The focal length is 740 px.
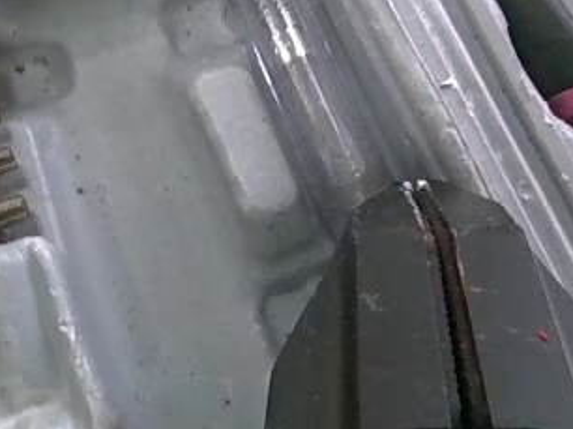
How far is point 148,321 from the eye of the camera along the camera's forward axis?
0.106m

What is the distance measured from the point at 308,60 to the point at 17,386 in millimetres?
61

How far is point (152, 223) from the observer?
0.362 ft

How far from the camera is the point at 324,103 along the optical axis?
11.1 cm

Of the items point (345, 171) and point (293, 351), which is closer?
point (293, 351)

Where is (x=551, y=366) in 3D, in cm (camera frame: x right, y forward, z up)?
(2.3, 6.1, -1.3)

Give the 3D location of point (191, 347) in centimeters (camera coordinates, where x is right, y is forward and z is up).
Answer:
(-1.3, 10.4, -1.8)

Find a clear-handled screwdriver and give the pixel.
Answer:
(296, 72)

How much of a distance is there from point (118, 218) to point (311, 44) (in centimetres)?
4.0

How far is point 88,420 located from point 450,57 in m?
0.070

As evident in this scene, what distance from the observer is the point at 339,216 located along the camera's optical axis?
0.107m

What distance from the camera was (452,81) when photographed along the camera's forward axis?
0.104 m

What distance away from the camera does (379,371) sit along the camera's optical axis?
6.1 cm

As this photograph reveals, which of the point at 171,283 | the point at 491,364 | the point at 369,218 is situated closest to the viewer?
the point at 491,364

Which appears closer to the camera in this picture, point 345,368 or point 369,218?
point 345,368

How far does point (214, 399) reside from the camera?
0.102 metres

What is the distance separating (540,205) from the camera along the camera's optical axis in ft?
0.323
